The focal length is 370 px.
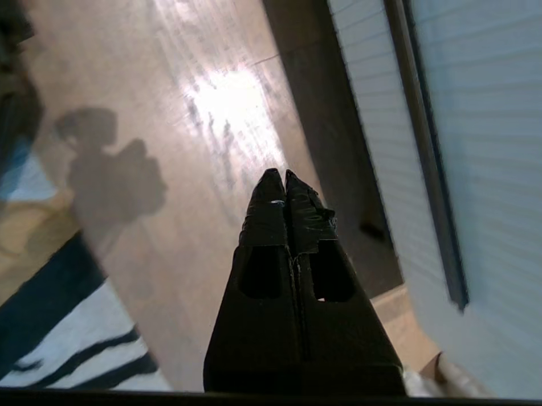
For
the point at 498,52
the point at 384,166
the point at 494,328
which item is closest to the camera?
the point at 498,52

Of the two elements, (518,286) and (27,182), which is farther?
(27,182)

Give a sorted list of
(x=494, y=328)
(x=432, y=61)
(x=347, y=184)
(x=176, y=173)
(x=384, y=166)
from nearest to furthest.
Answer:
(x=432, y=61) < (x=494, y=328) < (x=384, y=166) < (x=176, y=173) < (x=347, y=184)

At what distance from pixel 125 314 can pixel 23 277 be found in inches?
6.57

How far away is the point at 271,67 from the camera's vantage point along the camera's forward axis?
23.07 inches

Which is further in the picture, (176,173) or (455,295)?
(176,173)

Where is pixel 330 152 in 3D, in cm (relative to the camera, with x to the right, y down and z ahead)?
(10.2, -8.8, 64.4)

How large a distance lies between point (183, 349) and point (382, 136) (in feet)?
1.59

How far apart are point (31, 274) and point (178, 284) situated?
22.8cm

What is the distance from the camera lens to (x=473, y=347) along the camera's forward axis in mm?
481

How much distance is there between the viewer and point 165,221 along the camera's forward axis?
23.28 inches

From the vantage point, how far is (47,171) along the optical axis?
0.53m

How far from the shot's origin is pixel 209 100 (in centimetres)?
57.1

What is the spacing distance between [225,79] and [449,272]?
0.41m

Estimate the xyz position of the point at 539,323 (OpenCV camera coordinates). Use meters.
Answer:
(0.249, 0.112, 0.355)

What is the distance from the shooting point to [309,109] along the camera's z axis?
618 millimetres

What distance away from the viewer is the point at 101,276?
22.78 inches

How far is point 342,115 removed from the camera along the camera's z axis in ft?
2.09

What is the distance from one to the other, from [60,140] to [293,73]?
37.4cm

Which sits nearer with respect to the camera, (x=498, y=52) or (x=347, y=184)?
(x=498, y=52)

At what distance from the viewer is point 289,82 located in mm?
599

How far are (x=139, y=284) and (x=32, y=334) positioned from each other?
0.18 meters

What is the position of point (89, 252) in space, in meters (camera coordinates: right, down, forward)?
(-0.288, 0.079, 0.566)
